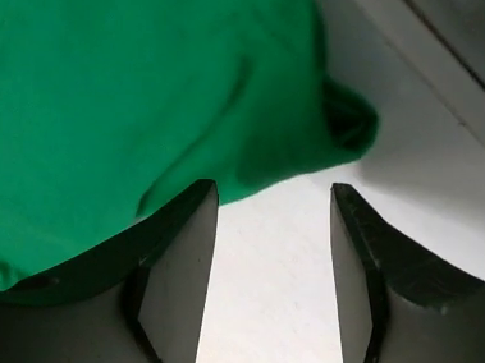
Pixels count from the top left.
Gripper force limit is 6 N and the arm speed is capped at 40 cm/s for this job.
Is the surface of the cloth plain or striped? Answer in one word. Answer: Plain
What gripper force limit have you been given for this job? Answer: The gripper force limit is 6 N.
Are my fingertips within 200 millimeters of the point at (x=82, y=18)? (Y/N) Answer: Y.
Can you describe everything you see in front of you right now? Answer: A piece of green fabric lies loosely on a pale, whitish surface, covering much of the upper left of the view. Two dark gripper fingers reach in from the bottom, and a grey edge or bar crosses the upper right corner.
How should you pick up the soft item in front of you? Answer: Pinch a fold and lift gently.
